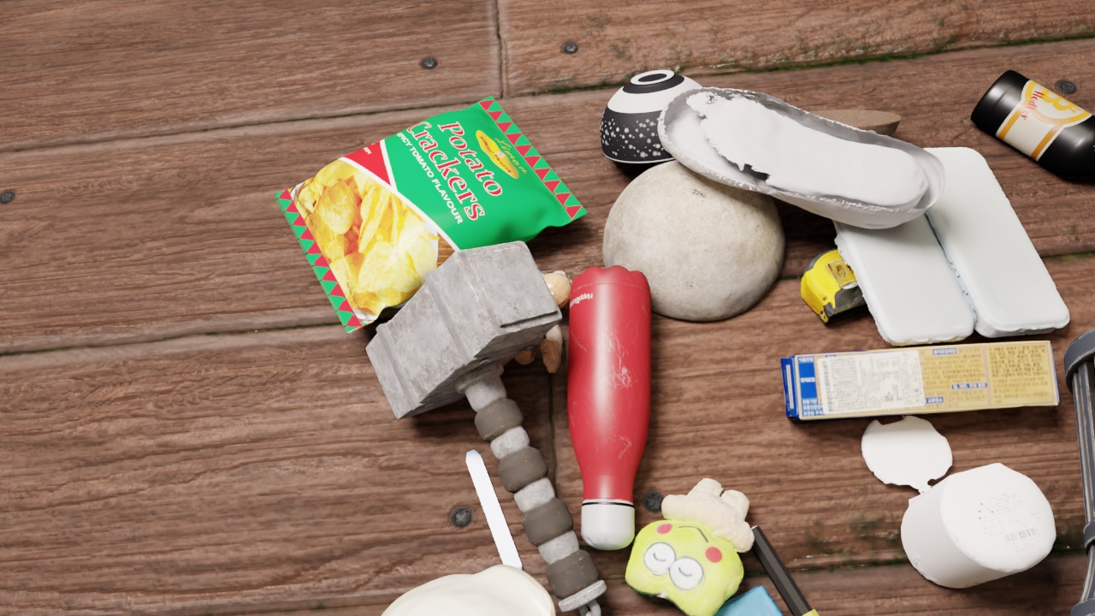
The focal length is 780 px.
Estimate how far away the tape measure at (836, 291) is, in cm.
72.8
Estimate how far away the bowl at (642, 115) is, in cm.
78.6
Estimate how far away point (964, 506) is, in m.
0.566
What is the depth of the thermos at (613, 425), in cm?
67.5
